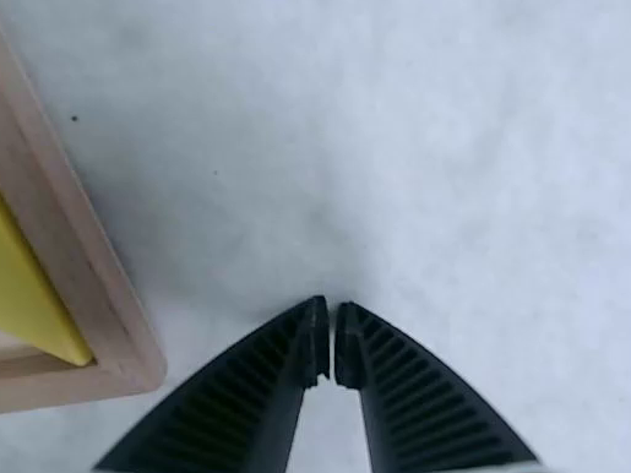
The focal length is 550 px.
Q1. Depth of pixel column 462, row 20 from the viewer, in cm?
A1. It's about 9.5 cm away.

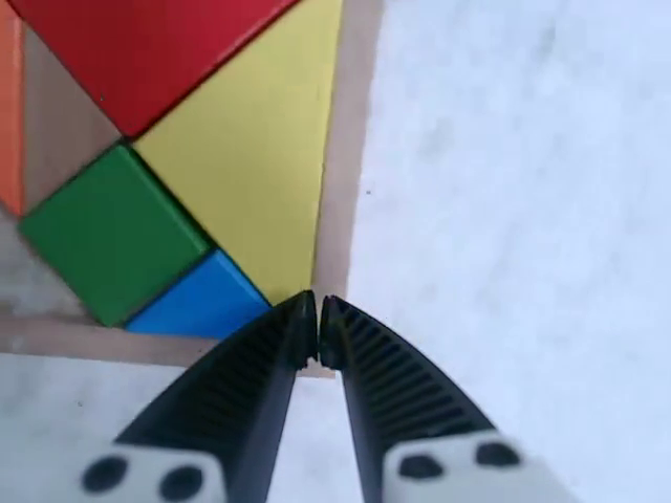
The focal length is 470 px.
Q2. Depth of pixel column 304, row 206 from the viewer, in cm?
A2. It's about 12.4 cm away.

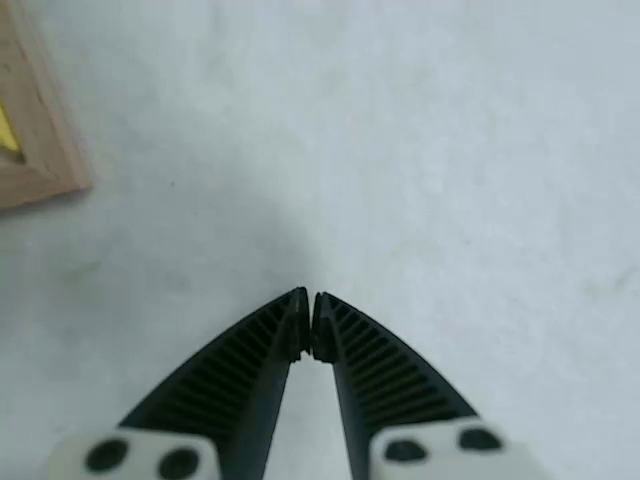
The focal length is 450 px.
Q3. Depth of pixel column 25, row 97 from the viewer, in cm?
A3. It's about 10.5 cm away.

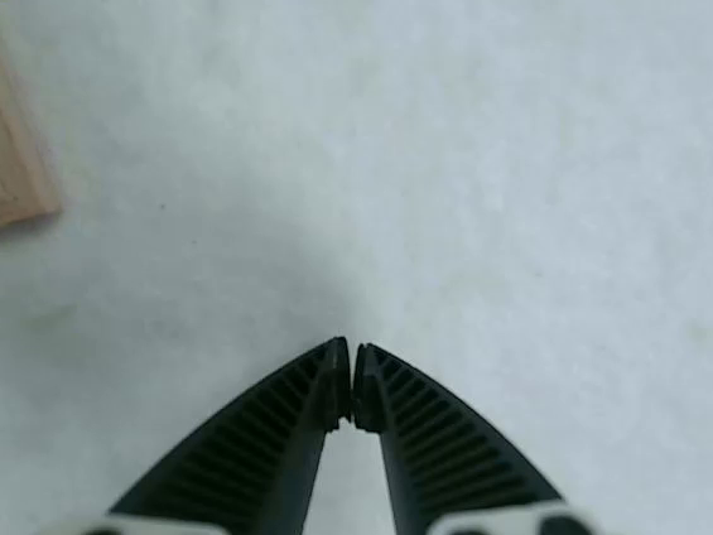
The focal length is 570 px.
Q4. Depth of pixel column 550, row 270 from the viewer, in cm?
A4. It's about 12.0 cm away.

